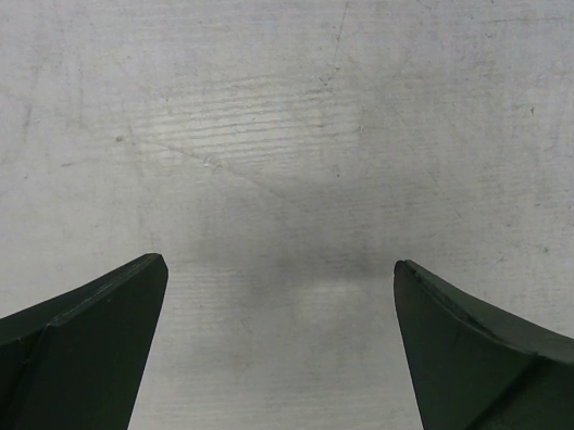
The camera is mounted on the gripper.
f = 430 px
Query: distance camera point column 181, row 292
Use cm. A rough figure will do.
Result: about 23 cm
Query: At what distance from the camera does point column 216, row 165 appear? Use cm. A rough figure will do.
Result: about 22 cm
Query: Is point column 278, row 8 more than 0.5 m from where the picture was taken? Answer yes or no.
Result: no
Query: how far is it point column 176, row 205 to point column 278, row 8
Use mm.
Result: about 113 mm
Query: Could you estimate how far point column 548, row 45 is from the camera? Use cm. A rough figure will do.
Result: about 22 cm
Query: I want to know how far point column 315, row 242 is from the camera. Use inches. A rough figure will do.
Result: about 9 in
